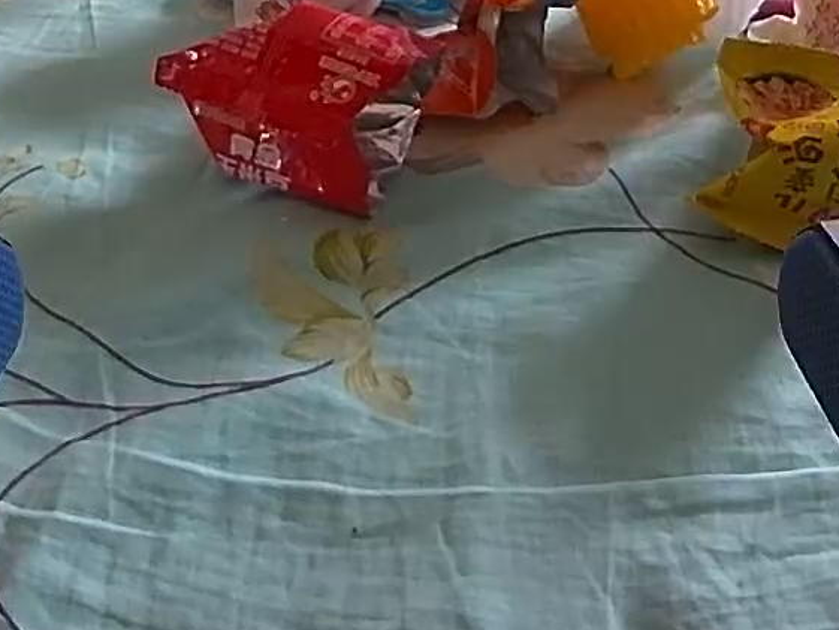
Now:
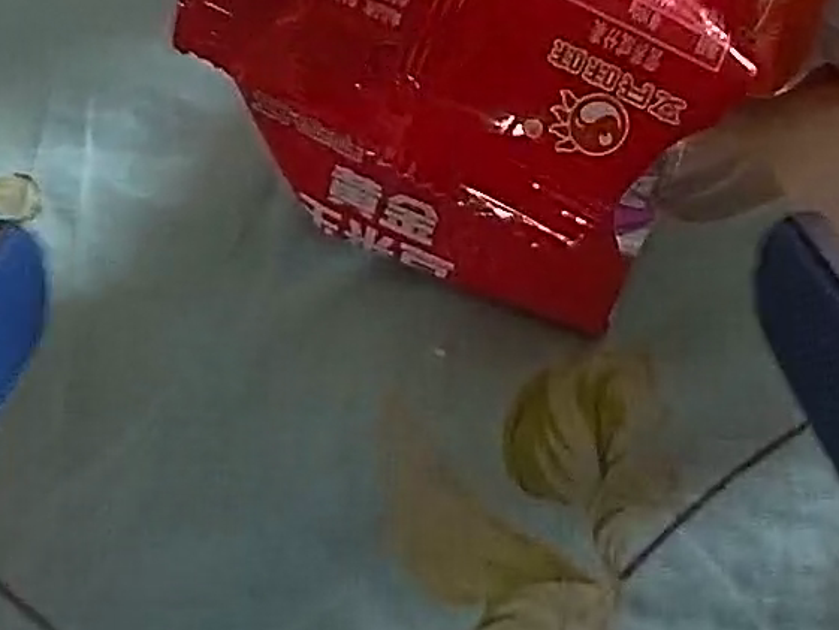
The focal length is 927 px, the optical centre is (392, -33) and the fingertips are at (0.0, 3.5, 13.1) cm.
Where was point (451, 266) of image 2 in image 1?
[288, 178]
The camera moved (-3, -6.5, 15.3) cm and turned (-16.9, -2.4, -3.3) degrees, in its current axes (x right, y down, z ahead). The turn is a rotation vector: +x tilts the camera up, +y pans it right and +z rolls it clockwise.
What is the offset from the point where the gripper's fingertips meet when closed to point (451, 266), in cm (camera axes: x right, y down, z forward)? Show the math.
In image 1: (288, 178)
Lens distortion: small
With the camera's turn undone = (288, 178) rotated by (16.9, 2.4, 3.3) degrees = (325, -104)
Parallax in y = -104 - 266 = -370 px
Pixels from centre = -104 - (-33) = -71 px
Depth = (focal length * move down - pixels from centre * move ahead) / parallax = (927 * (-6.5) - (-71) * 15.3) / (-370) = (-6025.5 - (-1086.3)) / (-370) = -4939.2 / (-370) = 13.3 cm
Right of the camera ~ 0.9 cm
Down from the camera ~ 4.5 cm
From the fingertips = (right, down, depth) - fingertips = (0.9, 4.5, 13.3) - (0.0, 3.5, 13.1) = (0.9, 1.0, 0.2) cm
Between the fingers? maybe
